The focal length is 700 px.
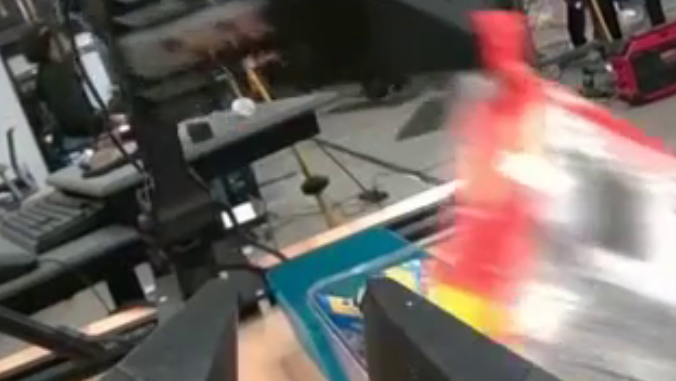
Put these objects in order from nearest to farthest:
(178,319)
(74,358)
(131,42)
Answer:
(178,319) → (131,42) → (74,358)

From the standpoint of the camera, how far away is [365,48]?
0.23 m

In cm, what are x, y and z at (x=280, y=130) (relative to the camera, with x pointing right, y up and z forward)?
(-10.3, 10.3, 121.7)

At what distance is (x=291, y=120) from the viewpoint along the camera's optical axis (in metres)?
1.23

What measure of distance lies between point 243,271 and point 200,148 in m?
0.39

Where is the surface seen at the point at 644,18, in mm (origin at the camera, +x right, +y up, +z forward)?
(1843, 1053, 4554)

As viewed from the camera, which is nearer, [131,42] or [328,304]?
[131,42]

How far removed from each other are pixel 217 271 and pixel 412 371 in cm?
71.3

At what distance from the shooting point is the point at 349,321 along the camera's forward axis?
468 millimetres

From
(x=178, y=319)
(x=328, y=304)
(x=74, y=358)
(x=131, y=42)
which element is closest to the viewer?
(x=178, y=319)

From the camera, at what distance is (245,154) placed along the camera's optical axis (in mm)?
1176

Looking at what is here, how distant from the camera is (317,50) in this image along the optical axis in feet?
0.78

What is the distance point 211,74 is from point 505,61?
10.4 cm

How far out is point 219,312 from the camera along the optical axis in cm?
9.0

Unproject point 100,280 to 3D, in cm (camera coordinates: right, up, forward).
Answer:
(-36.6, -13.9, 104.4)

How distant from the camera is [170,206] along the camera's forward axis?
0.72 meters

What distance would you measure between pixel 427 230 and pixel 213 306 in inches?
29.34

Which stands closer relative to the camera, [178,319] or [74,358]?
[178,319]

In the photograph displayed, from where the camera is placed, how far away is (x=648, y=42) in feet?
13.29

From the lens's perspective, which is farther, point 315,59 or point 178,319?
point 315,59

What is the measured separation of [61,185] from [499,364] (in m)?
1.35

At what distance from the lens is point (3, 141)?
13.733ft

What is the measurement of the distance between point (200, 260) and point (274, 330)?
119 millimetres
